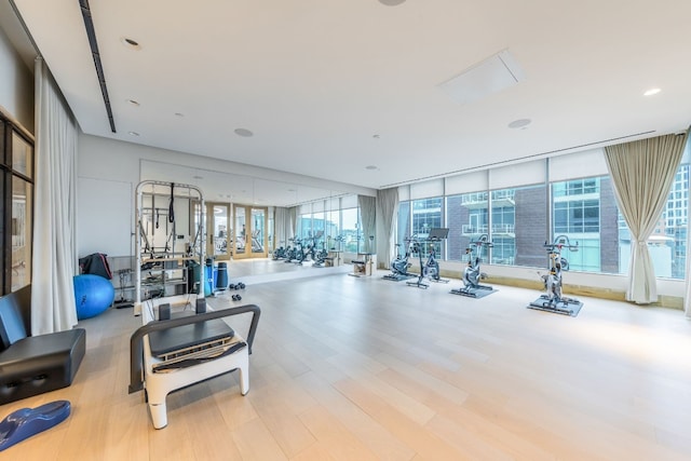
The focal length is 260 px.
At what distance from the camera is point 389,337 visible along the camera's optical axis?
3.17 metres

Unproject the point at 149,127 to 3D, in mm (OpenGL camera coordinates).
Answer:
(-3080, 1612, -4031)

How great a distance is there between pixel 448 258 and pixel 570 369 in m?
5.28

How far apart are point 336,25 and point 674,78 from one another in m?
3.58

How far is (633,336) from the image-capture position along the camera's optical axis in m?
3.21

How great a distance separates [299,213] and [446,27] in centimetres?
686

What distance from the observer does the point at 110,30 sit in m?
2.08

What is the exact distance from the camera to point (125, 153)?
474cm

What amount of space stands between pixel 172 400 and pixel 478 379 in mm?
2557

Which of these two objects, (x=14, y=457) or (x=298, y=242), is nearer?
(x=14, y=457)

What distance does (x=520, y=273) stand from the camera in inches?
240

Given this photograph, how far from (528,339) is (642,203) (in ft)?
12.4

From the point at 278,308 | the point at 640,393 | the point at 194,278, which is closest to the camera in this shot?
the point at 640,393

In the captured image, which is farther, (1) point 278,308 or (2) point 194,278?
(2) point 194,278

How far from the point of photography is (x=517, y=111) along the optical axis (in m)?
3.41

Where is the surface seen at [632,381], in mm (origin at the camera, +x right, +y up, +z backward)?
(2512, -1325, -2248)

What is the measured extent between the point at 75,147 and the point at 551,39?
626 cm

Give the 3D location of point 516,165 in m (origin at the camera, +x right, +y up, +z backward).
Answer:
(4.15, 1.57, -6.22)

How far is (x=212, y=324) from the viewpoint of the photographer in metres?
2.31

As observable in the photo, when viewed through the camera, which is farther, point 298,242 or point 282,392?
point 298,242

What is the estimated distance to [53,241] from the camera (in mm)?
2963

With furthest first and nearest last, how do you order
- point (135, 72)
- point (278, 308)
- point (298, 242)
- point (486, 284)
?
point (298, 242) → point (486, 284) → point (278, 308) → point (135, 72)

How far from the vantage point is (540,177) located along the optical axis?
5.89 m
